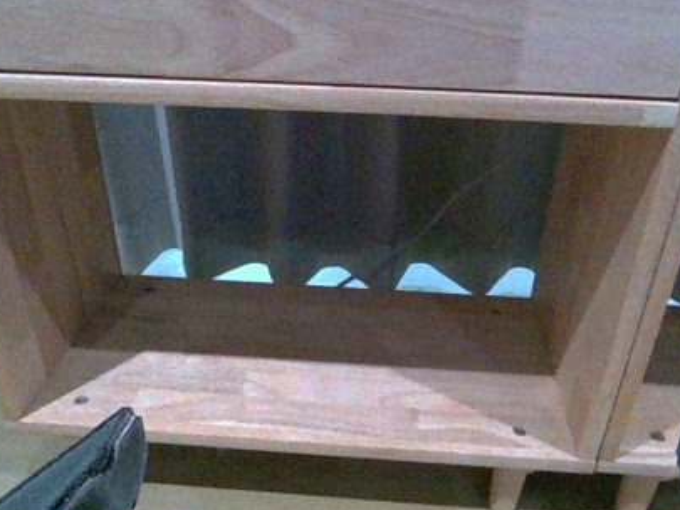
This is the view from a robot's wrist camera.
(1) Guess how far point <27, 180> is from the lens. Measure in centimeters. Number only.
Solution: 64.6
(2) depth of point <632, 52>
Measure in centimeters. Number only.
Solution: 43.8
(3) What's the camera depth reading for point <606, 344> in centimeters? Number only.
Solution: 58.0
